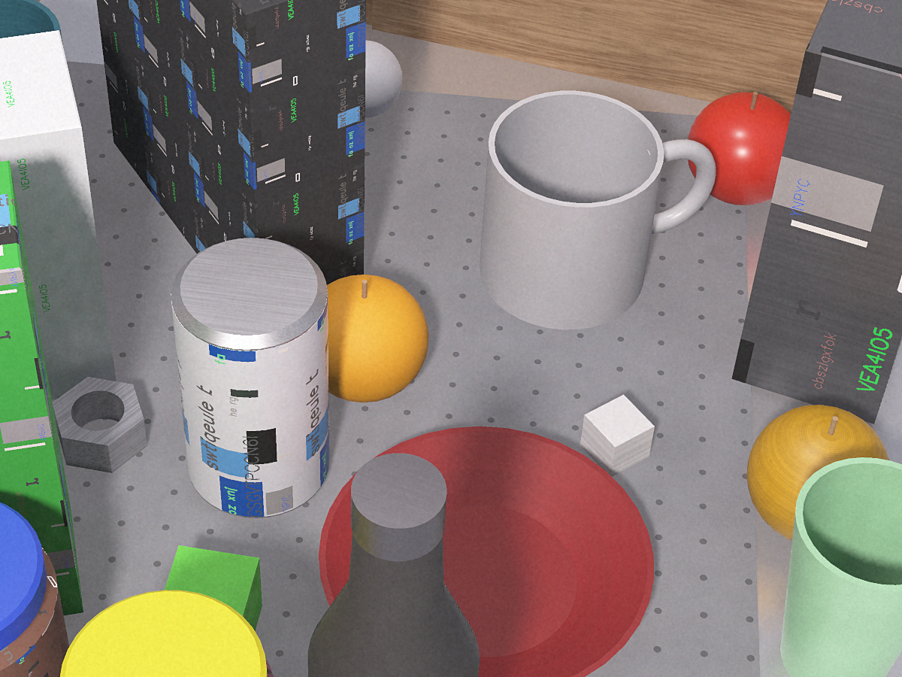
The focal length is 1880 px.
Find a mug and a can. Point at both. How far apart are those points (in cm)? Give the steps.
Mug: at (572, 241), depth ≈ 90.6 cm
Can: at (253, 375), depth ≈ 78.7 cm
Gap across the image ≈ 15.4 cm
Depth gap = 90.6 − 78.7 = 11.9 cm
Straight-line distance = √(gap across the image² + depth gap²) = √(15.4² + 11.9²) = 19.5 cm
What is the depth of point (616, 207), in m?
0.895
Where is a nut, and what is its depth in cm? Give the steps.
Location: (95, 407)
Edge pixels: (88, 376), (112, 472)
Apparent size = √((112 − 88)² + (472 − 376)²) = 99 px
Physical size ≈ 4.8 cm
Depth = focal length × physical size ÷ apparent size = 1880 × 4.8 ÷ 99 = 91.2 cm
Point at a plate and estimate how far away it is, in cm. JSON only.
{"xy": [525, 550], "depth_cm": 85.2}
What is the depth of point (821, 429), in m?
0.835
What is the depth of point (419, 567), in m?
0.595
